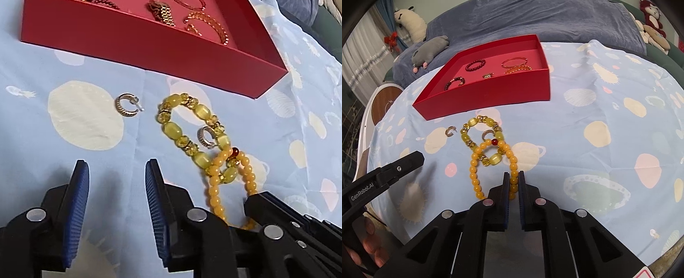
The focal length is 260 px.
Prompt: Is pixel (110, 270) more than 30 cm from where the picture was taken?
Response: No.

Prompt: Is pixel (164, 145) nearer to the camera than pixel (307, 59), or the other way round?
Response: Pixel (164, 145).

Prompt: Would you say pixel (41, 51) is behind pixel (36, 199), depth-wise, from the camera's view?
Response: Yes.

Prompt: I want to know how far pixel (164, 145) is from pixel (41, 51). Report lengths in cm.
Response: Approximately 11.4 cm.

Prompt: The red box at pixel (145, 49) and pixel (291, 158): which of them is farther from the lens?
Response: Pixel (291, 158).

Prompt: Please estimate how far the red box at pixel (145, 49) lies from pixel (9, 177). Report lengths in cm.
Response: Approximately 13.1 cm.

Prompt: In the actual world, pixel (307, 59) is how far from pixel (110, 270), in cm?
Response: Approximately 50.4 cm.

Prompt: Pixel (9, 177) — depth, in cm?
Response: Approximately 11.9 cm.

